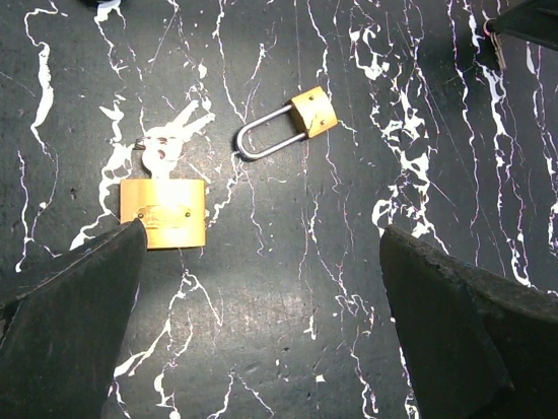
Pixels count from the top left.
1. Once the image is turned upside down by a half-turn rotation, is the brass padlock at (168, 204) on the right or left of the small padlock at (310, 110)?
Right
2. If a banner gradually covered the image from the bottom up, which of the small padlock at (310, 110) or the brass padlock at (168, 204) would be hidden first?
The brass padlock
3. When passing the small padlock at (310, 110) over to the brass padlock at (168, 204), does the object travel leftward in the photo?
Yes
